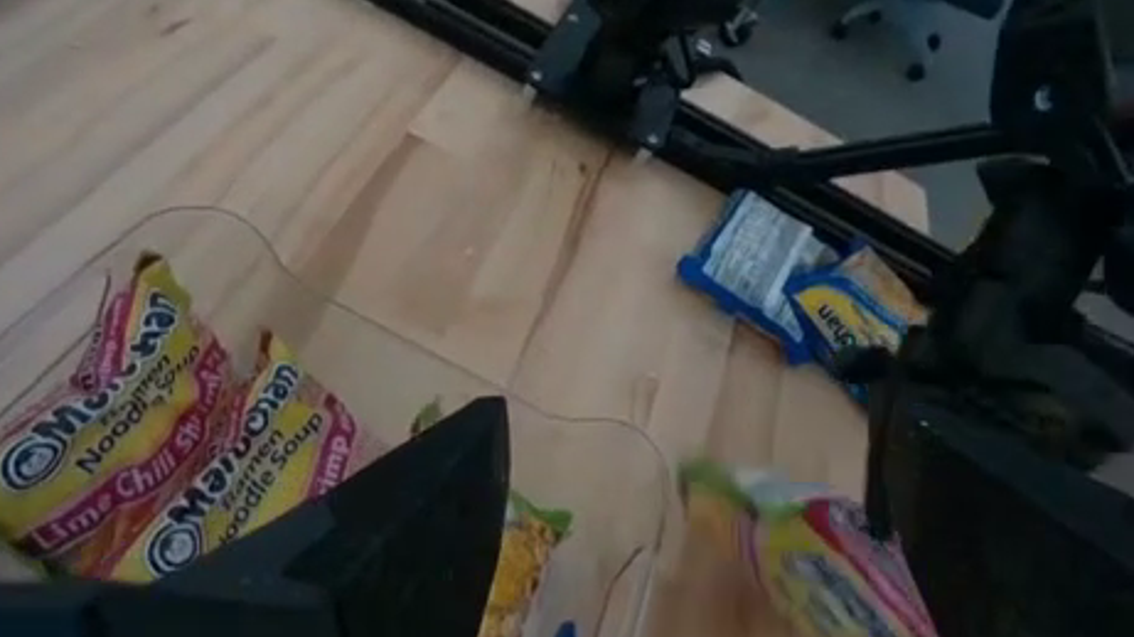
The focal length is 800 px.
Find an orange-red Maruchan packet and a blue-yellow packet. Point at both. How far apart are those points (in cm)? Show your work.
Orange-red Maruchan packet: at (82, 458), depth: about 28.8 cm
Blue-yellow packet: at (854, 303), depth: about 62.5 cm
Gap in the image plane: about 37.7 cm
Depth gap = 62.5 - 28.8 = 33.7 cm
Total distance = sqrt(gap in the image plane^2 + depth gap^2) = sqrt(37.7^2 + 33.7^2) = 50.6 cm
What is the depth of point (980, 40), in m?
3.884
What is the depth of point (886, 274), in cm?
66.6
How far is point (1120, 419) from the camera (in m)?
0.314
